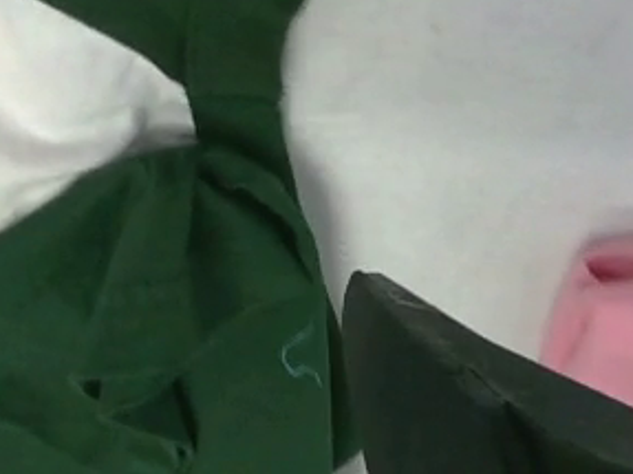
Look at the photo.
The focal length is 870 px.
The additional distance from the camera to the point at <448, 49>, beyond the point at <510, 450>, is 0.14 m.
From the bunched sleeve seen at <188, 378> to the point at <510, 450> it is 0.20 m.
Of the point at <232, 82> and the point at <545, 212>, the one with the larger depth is the point at <545, 212>.
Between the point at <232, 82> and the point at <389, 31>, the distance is 0.04 m.
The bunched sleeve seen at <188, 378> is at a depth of 0.28 m.
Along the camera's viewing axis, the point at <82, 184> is 0.25 m out.
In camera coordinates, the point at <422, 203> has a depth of 0.26 m.
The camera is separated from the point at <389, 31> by 0.23 m.
